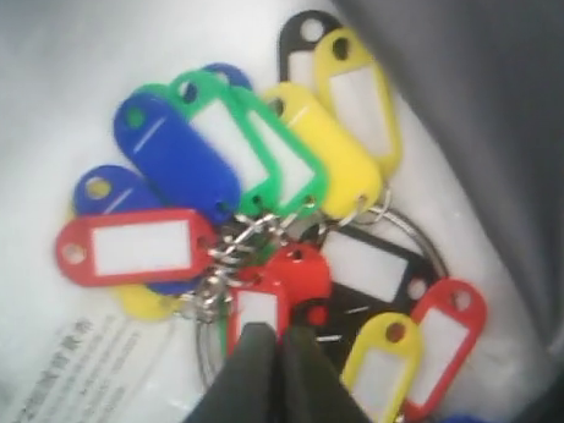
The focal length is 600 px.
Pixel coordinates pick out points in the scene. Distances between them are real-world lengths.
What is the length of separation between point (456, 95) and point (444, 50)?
14 mm

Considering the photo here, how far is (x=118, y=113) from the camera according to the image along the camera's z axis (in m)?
0.200

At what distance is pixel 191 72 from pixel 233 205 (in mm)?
46

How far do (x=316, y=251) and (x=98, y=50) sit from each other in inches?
3.93

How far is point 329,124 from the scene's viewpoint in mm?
202

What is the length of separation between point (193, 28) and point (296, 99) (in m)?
0.042

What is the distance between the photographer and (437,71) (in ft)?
0.604

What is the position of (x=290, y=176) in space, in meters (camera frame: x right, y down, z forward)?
(0.003, -0.012, 0.201)

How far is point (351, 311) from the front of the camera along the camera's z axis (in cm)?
20.8

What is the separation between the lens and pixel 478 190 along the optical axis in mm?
190

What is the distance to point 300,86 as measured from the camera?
20.2 cm

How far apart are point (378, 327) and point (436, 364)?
0.083 feet

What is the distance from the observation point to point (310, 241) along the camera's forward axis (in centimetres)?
20.6

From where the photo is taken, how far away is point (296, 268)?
0.201 meters

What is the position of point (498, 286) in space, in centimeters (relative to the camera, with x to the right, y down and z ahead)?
(7.7, 2.7, 21.6)

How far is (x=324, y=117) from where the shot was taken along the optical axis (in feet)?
0.662

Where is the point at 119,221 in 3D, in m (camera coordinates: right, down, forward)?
(-0.053, 0.003, 0.196)

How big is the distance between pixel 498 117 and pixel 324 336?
9.1 cm
